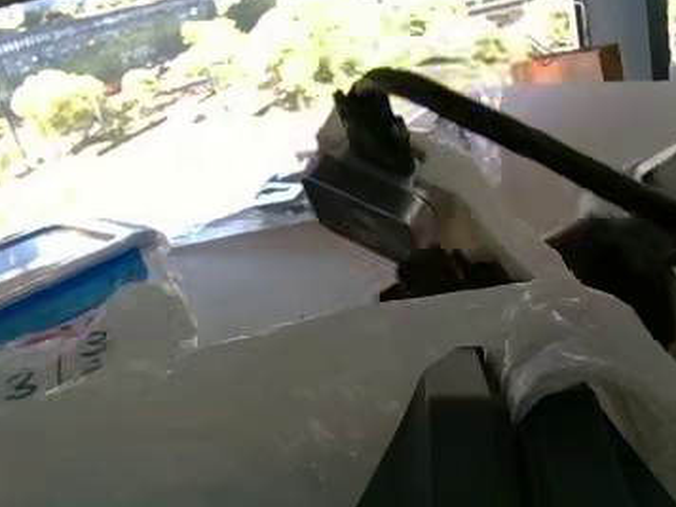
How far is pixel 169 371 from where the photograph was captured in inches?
4.87

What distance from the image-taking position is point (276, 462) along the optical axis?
0.111 meters

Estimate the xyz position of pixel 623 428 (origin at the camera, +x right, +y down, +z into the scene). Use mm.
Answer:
(33, 20, 83)

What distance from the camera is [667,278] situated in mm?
223

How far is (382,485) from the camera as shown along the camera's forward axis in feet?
0.228

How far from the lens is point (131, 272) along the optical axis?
18.37 inches

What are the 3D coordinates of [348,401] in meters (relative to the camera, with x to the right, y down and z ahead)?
(0.002, 0.022, 0.109)

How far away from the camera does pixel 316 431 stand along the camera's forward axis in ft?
0.362

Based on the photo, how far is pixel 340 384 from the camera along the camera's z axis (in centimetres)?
11.1

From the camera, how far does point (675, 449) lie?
3.29 inches

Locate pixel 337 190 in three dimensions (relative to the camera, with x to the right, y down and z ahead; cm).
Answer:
(0.0, -1.6, 19.7)

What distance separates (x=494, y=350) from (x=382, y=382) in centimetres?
2.3

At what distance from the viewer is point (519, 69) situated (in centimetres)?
93.5
